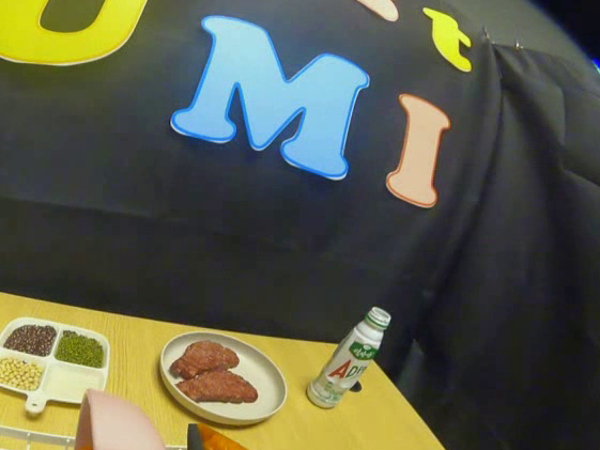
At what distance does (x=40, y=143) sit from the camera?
44.6 cm

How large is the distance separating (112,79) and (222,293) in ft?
1.662

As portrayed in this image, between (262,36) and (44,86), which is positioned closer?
(44,86)

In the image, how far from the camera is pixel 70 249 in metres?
0.509

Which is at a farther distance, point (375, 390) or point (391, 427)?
point (375, 390)

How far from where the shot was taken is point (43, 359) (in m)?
0.314

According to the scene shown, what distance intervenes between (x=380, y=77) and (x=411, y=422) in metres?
0.800

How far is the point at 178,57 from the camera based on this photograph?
0.527 m

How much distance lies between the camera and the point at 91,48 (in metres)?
0.451

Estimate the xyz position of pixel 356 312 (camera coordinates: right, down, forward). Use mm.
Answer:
(151, 238, 852)

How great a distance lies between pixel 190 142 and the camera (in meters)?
0.574

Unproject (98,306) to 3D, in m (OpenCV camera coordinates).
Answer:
(-0.372, 0.170, 0.558)

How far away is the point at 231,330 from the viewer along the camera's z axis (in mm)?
706

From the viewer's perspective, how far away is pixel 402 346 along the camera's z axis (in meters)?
0.990

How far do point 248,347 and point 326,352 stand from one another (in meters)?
0.260

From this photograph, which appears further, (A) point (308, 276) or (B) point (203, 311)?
(A) point (308, 276)

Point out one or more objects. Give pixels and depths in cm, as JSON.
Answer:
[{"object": "small bottle", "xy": [349, 358], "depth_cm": 48.5}]

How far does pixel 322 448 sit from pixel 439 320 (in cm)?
67.6
